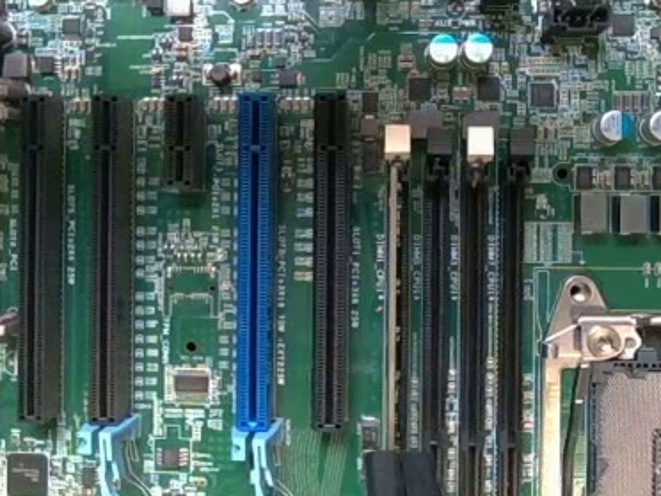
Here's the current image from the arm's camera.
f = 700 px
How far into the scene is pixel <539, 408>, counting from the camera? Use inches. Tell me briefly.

The distance from the camera to pixel <539, 408> is 7.6 inches.

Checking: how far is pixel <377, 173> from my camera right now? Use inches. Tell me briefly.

From the lens, pixel <377, 173> is about 7.6 inches away.

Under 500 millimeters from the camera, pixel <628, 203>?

Yes.

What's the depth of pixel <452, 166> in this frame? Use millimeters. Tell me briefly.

Pixel <452, 166> has a depth from the camera of 190 millimeters.

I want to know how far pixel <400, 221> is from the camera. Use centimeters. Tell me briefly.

Relative to the camera, pixel <400, 221> sits at a depth of 18.9 centimeters.

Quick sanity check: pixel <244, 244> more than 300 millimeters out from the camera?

No.

